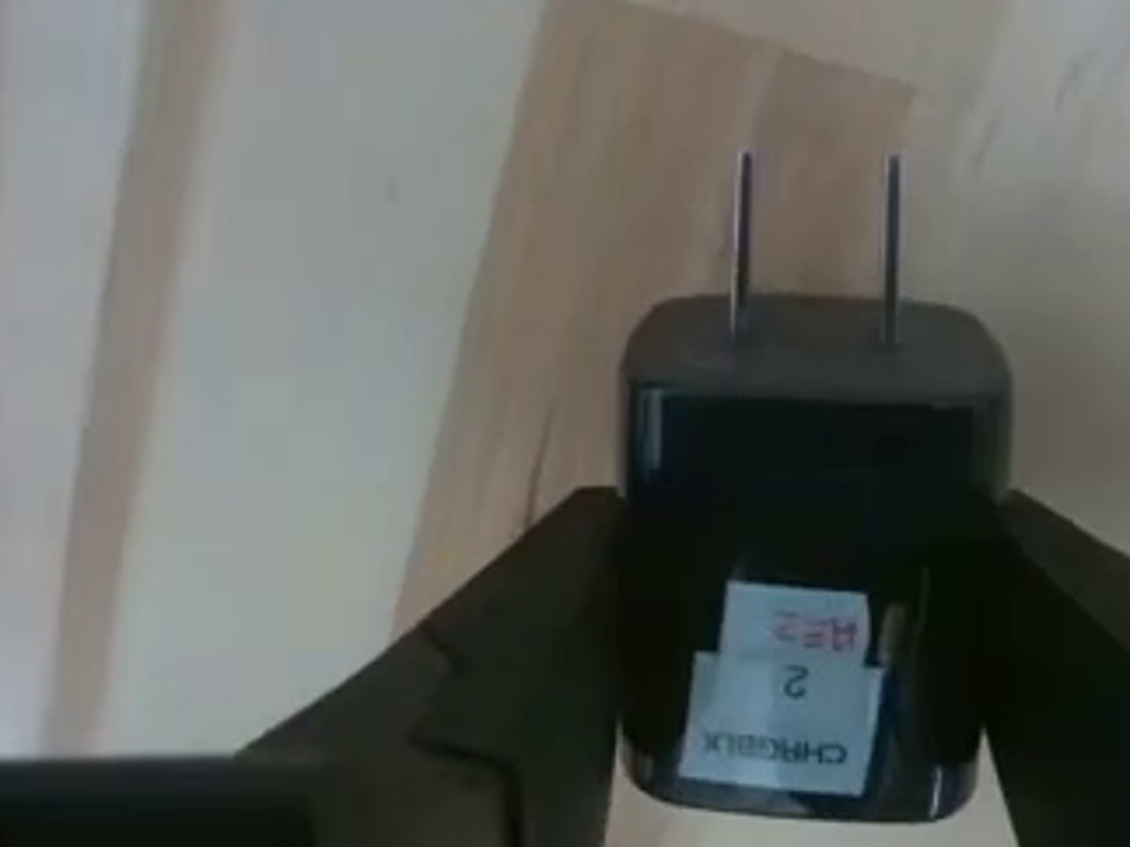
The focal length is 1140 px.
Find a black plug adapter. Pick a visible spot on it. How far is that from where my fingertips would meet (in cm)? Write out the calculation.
Where the fingertips would meet: pixel (795, 530), depth ~ 10.9 cm
Black plug adapter: pixel (816, 404), depth ~ 8.9 cm
Ahead = object depth - fingertip depth = 8.9 - 10.9 = -2.0 cm
Right of the fingertips ~ 0.0 cm
Down from the fingertips ~ -1.3 cm
Distance = sqrt(ahead**2 + right**2 + down**2) = sqrt((-2.0)**2 + 0.0**2 + (-1.3)**2) = 2.4 cm
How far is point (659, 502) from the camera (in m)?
0.09
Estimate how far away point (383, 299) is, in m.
0.13
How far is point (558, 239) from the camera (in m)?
0.12
